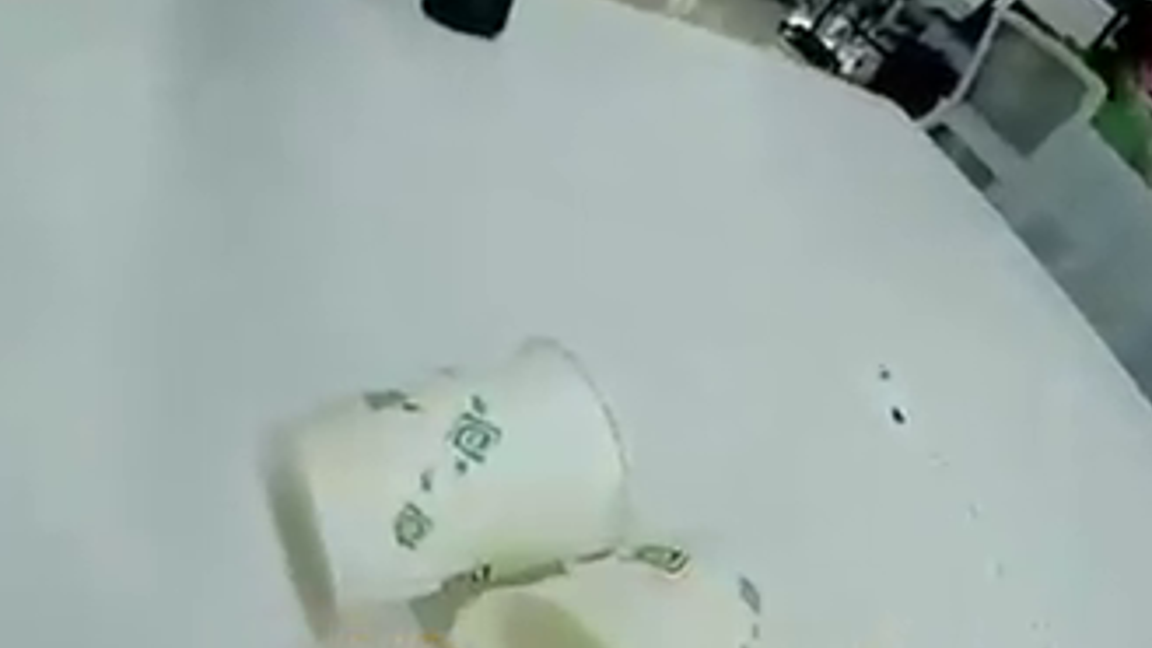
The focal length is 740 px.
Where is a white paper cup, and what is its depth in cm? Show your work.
Position in the image: (463, 474)
Endpoints: (418, 388), (475, 572)
Size in pixels = sqrt((475 - 418)^2 + (572 - 388)^2) = 193 px
Real size: about 5.0 cm
Distance from the camera = focal length * real size / size in pixels = 740 * 5.0 / 193 = 19.2 cm
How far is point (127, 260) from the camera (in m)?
0.222
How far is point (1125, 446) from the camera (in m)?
0.643
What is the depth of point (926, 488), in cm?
39.1
